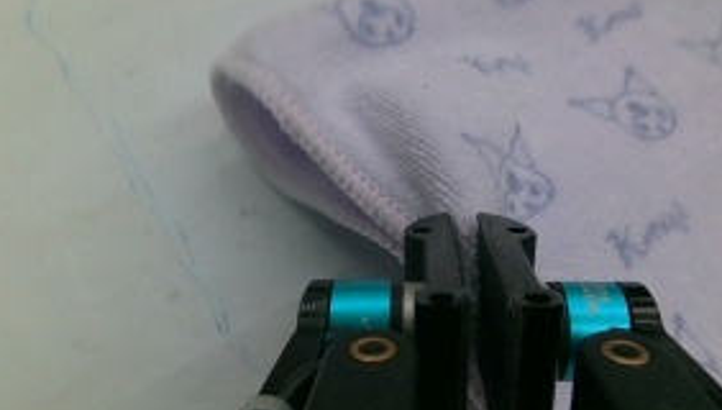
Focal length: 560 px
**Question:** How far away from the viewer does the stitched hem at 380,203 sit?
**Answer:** 0.107 meters

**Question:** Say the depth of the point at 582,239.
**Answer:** 0.139 meters

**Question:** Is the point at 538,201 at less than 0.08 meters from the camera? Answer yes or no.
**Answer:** No

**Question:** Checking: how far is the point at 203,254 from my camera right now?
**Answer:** 0.133 meters

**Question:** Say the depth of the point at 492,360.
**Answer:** 0.083 meters

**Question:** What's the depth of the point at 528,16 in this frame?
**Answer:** 0.173 meters

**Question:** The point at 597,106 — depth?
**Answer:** 0.161 meters

